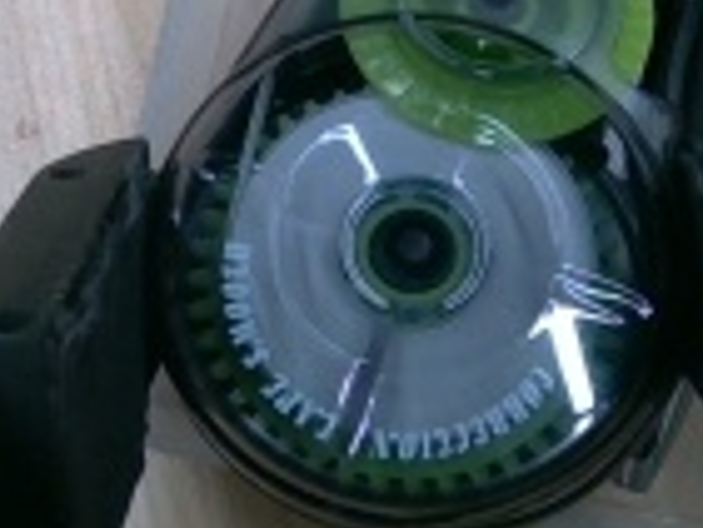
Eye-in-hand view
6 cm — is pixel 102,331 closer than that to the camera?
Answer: no
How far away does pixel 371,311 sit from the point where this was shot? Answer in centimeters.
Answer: 9.0 cm
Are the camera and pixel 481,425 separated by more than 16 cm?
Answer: no
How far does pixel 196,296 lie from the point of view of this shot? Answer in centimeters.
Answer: 9.0 cm
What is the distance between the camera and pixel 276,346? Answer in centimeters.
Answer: 9.0 cm
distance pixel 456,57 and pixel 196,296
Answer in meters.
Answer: 0.029 m
